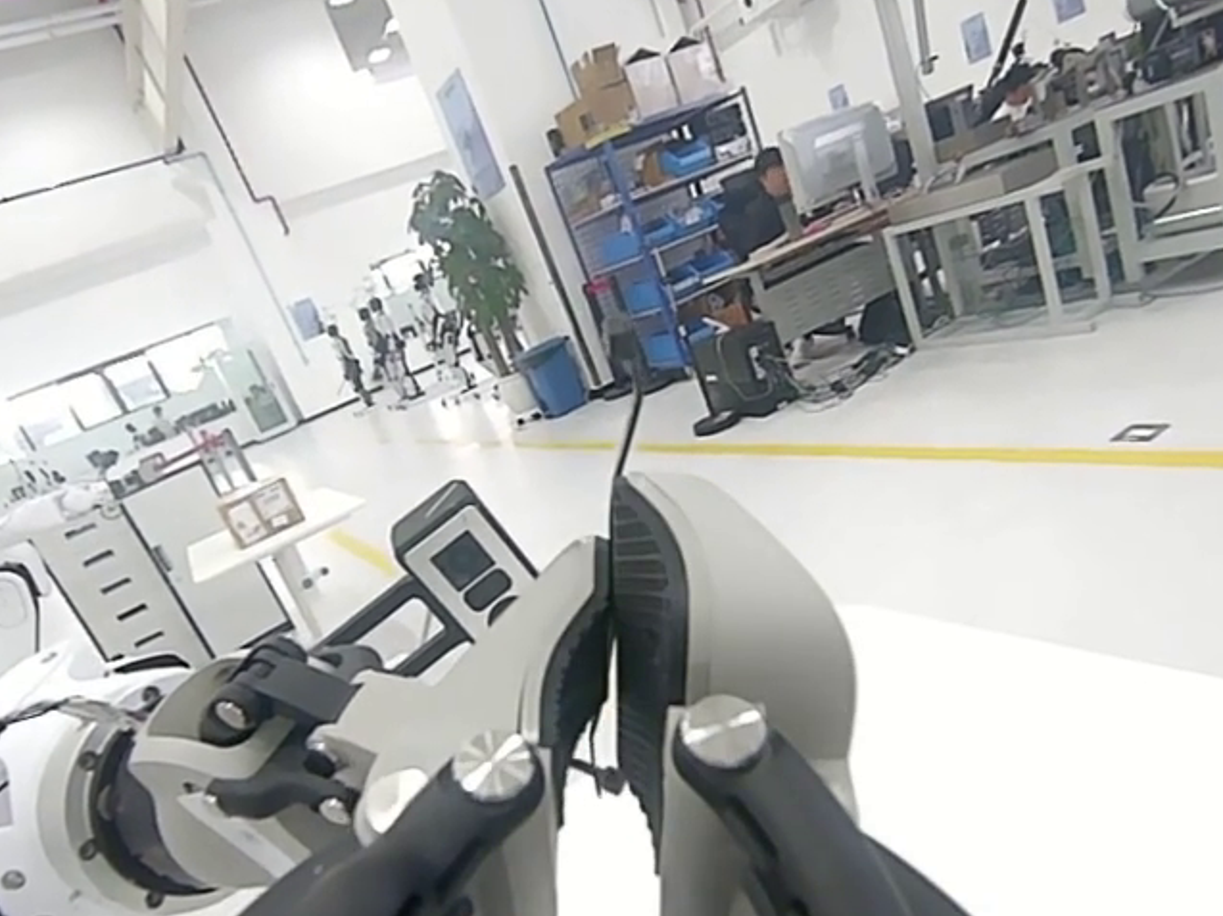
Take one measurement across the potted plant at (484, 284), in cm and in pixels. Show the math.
True span ≈ 114.8 cm
Opposite edges: (428, 179), (519, 348)
Apparent span = √((519 − 428)² + (348 − 179)²) = 192 px
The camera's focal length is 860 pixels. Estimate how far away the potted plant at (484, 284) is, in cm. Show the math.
Distance = focal length × true span / apparent span = 860 × 114.8 / 192 = 514.2 cm
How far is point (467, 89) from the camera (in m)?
4.307
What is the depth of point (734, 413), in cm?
419.7
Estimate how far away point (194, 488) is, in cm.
335.2
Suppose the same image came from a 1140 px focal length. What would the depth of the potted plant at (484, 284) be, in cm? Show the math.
Distance = focal length × true span / apparent span = 1140 × 114.8 / 192 = 681.6 cm
